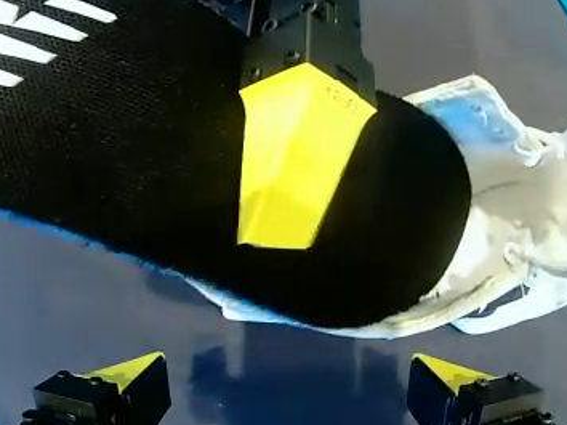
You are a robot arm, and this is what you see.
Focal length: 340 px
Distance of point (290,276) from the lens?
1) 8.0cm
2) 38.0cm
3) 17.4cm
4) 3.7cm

1

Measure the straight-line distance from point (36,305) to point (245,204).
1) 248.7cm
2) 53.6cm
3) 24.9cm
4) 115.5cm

3

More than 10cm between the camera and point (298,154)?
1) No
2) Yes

1

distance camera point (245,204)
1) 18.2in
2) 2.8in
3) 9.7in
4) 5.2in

2

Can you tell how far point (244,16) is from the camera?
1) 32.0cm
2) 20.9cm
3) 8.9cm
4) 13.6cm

3

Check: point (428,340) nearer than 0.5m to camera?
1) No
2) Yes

2

